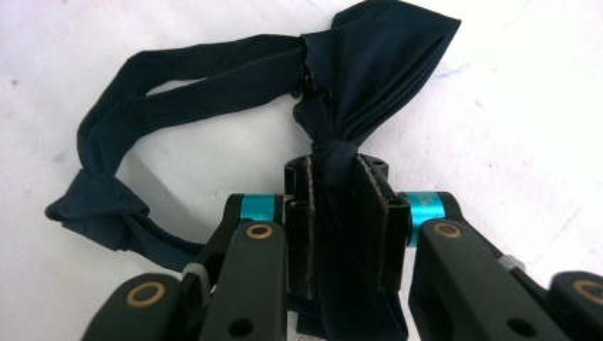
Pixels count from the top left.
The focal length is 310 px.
When you look at this photo, can you tell me which of the two, the spot at [542, 130] or the spot at [370, 64], is positioned farther away from the camera that took it?
spot at [542, 130]
Is it more than 0.049 meters from the camera to the spot at [307, 196]? (Y/N)
Y
How far does the spot at [229, 125] lie from the point of view of this shot (metres)?
0.116
What depth does the camera see the spot at [9, 155] at (metres)?
0.109
What is the distance between the spot at [78, 188] and the spot at [370, 64], measured point to point (metres)?
0.089
From the camera, how far is the spot at [78, 188] (metres)?
0.084
What is the distance between the camera and the spot at [425, 80] (metres)?
0.093
Report the point-to-point distance between the spot at [9, 155] and the spot at [307, 196]. (Unit: metres)
0.110
